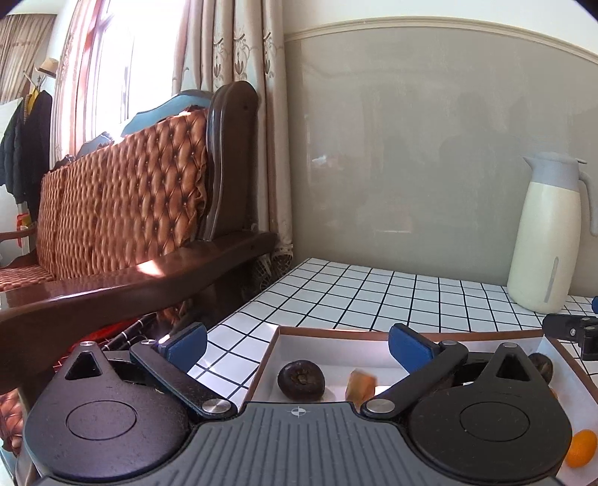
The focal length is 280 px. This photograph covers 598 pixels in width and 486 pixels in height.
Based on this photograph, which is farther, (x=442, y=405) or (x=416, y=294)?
(x=416, y=294)

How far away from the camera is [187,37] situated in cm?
53.6

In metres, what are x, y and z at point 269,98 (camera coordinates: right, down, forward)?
(-0.064, -0.350, 0.538)

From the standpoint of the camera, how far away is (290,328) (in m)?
0.277

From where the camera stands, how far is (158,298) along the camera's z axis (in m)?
0.328

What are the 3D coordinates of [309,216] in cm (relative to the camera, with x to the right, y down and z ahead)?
(2.4, -9.5, 63.2)

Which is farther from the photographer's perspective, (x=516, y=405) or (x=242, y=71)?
(x=242, y=71)

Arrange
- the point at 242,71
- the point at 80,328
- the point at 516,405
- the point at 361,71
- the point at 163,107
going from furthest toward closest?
the point at 163,107 > the point at 242,71 > the point at 361,71 > the point at 80,328 > the point at 516,405

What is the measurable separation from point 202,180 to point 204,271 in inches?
7.76

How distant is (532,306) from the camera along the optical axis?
342 millimetres

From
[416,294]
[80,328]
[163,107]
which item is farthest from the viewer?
[163,107]

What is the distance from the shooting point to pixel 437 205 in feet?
1.643

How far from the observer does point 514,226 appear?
0.433m

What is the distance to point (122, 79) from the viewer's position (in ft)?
3.105

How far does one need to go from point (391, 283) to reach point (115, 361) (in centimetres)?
47.4

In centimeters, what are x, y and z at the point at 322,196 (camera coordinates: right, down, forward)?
(5.2, -13.7, 60.5)

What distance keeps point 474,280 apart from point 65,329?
2.210ft

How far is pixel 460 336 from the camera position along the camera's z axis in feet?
0.821

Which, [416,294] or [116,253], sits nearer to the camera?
[416,294]

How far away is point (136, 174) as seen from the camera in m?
0.586

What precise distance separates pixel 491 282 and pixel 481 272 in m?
0.032

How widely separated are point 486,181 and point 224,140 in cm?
51.3

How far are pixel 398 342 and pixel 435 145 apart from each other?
1.598 feet
